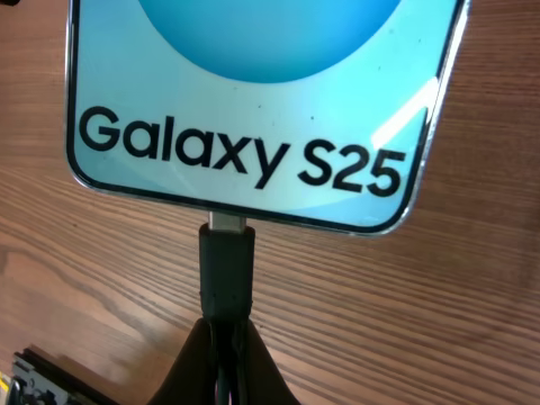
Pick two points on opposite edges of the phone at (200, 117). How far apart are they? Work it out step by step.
Actual span ≈ 6.5 cm
Edge pixels: (66, 117), (437, 117)
Span in pixels = 437 − 66 = 371 px
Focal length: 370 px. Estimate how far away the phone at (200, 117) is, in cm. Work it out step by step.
Depth = focal length × actual span ÷ span in pixels = 370 × 6.5 ÷ 371 = 6.5 cm
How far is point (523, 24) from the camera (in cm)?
23.0
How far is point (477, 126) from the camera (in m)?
0.242
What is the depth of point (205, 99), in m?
0.065
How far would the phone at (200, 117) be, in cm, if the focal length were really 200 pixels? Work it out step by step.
Depth = focal length × actual span ÷ span in pixels = 200 × 6.5 ÷ 371 = 3.5 cm
